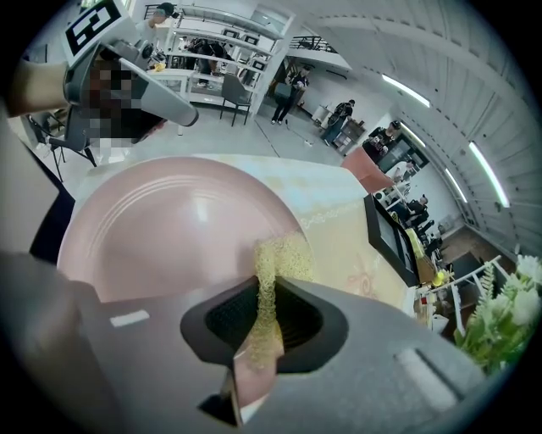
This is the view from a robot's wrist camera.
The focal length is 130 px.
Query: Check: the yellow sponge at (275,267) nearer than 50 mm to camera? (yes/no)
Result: no
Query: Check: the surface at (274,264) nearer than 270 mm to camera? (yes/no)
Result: yes
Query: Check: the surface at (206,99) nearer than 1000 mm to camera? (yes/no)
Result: no
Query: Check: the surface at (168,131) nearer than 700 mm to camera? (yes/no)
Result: no
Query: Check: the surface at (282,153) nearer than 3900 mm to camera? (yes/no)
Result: yes
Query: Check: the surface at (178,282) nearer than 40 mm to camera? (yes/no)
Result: no
